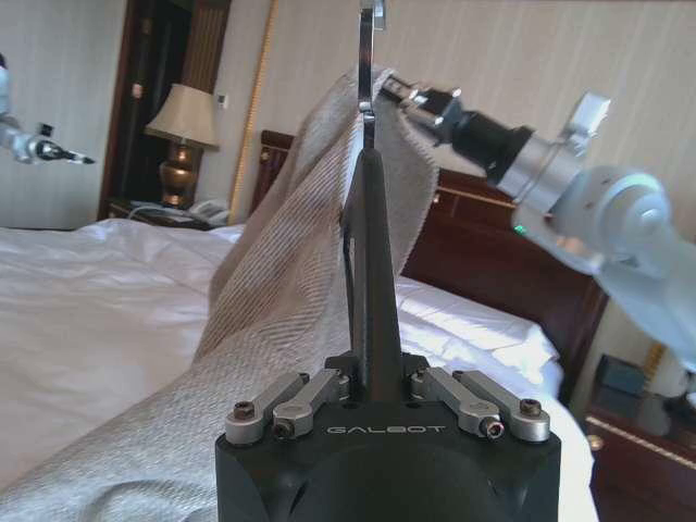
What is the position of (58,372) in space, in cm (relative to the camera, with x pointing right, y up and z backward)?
(-50.5, -18.3, -73.4)

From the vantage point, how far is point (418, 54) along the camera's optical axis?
2055 mm

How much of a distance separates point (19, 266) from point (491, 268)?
1688 mm

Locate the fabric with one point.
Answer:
(271, 317)

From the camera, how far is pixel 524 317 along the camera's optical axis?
1813mm

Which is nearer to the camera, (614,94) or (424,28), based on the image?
(614,94)

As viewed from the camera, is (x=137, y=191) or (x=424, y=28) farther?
(x=137, y=191)

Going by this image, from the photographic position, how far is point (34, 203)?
10.415 ft

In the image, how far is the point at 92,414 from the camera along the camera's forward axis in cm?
66.5

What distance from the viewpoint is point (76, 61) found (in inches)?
122.24

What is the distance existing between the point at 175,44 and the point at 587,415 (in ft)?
12.45

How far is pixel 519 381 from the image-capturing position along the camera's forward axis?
3.703ft

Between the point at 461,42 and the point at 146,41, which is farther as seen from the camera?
the point at 146,41

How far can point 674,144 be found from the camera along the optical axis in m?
1.56

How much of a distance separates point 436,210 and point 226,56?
69.09 inches

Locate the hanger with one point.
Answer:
(368, 250)

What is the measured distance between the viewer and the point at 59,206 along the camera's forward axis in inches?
130.49

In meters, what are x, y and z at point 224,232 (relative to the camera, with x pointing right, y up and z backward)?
(-0.620, 0.169, -2.112)

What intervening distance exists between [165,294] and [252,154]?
160.2 cm
